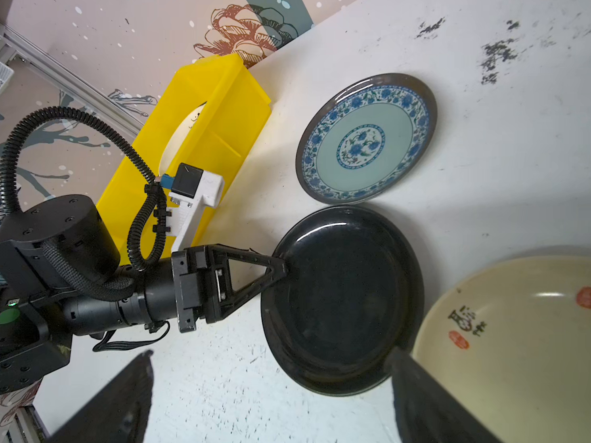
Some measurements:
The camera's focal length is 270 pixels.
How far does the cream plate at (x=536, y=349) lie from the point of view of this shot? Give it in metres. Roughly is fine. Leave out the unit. 0.17
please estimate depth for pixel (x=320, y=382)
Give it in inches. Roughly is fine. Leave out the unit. 8
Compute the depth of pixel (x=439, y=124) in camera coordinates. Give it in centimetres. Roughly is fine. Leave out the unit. 26
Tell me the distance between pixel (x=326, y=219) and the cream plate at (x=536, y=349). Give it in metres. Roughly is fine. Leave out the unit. 0.17
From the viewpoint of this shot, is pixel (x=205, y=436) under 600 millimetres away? Yes
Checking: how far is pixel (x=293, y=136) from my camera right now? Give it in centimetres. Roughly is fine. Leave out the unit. 38
